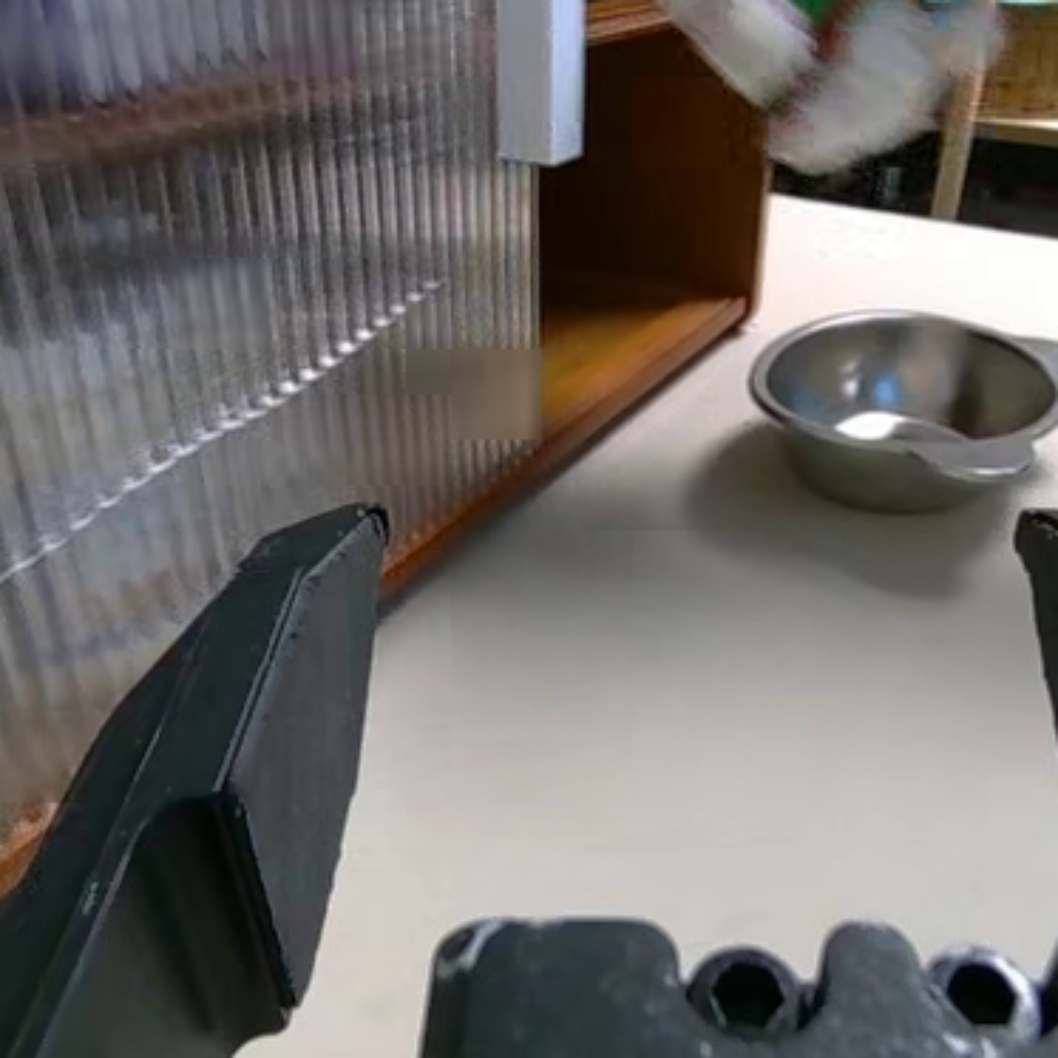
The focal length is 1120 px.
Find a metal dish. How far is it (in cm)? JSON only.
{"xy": [906, 412], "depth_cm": 49.2}
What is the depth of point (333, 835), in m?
0.087
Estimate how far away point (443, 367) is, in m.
0.364
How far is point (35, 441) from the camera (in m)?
0.238
